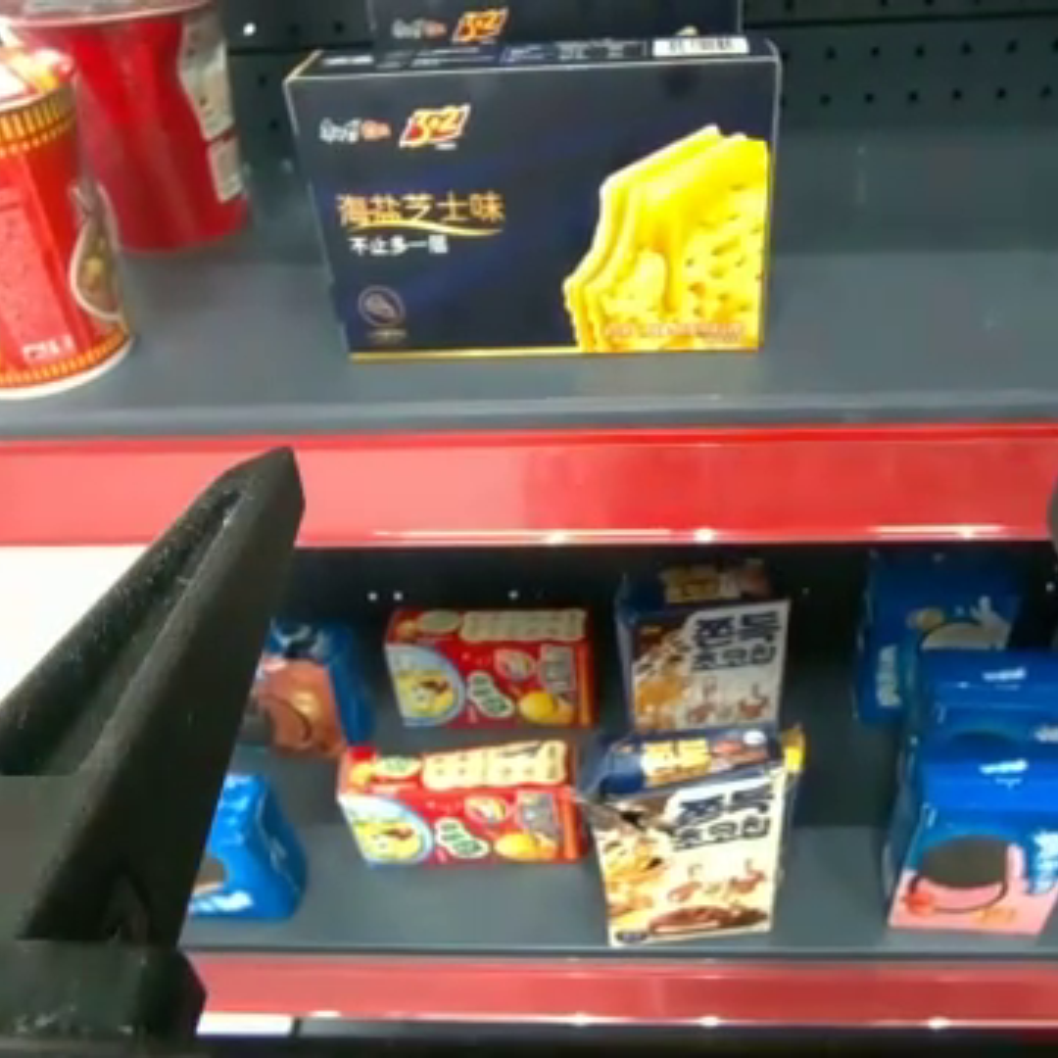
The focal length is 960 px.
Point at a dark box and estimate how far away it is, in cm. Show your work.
Location: (530, 201)
Edges: (312, 203), (768, 191)
Apparent size = sqrt((768 - 312)^2 + (203 - 191)^2) = 456 px
True size ≈ 16.7 cm
Depth = focal length * true size / apparent size = 960 * 16.7 / 456 = 35.2 cm
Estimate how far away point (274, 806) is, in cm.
65.1
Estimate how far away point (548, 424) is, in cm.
35.3
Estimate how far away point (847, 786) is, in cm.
70.4
